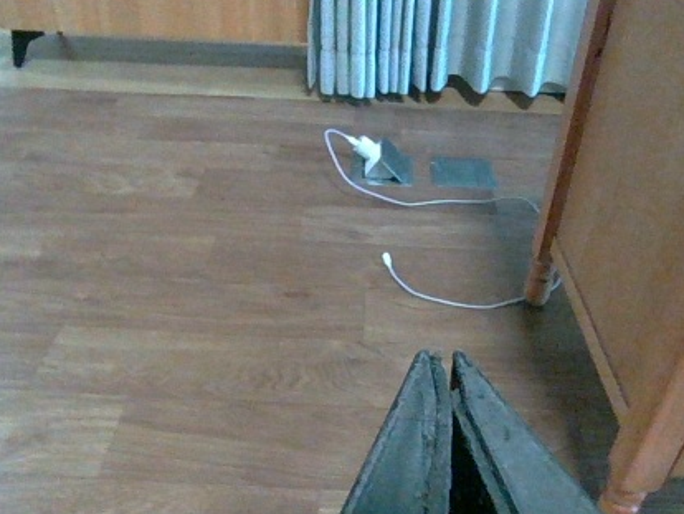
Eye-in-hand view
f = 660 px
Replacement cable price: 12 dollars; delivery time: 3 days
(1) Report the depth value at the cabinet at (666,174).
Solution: 0.530 meters
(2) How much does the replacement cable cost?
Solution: The replacement cable costs 12 dollars.
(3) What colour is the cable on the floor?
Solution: White
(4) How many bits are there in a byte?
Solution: Eight bits
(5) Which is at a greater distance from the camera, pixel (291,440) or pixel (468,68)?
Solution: Pixel (468,68)
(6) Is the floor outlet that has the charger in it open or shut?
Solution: It is open, with its cover flipped up.
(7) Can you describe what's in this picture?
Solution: A gripper points out over a wood-look floor where a white charging cable runs from a floor outlet past the leg of a wooden piece of furniture, with a curtain in the background.
